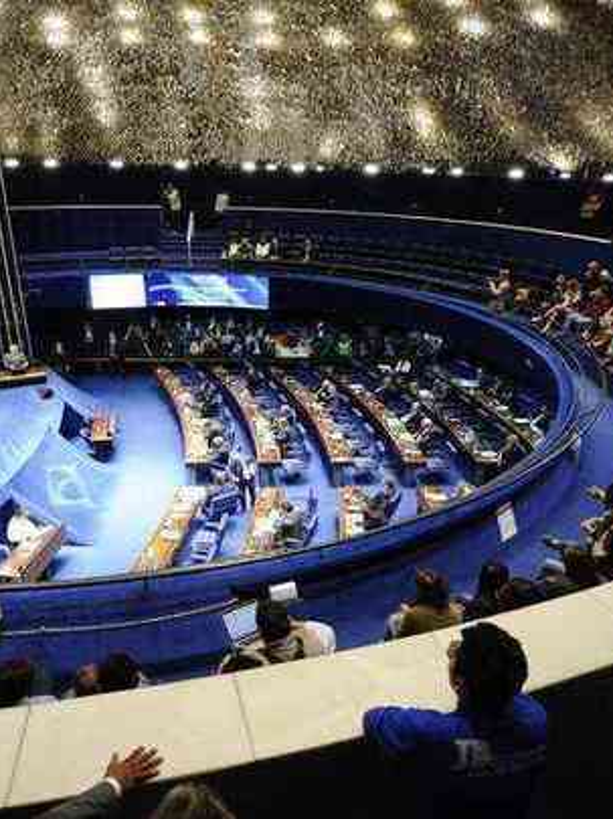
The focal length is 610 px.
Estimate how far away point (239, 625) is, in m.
3.871
